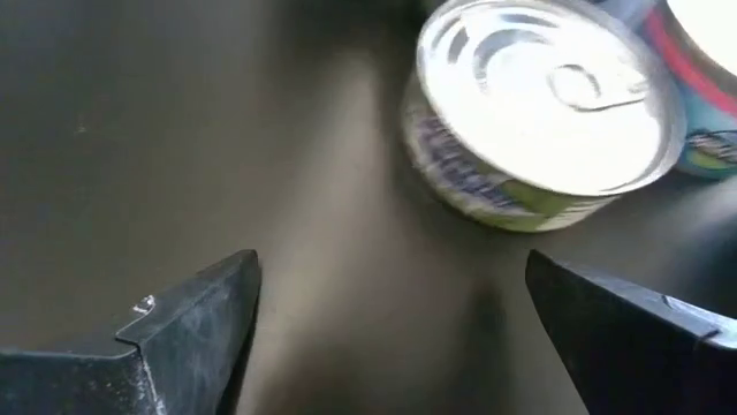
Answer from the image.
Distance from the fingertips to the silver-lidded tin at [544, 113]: 0.066 metres.
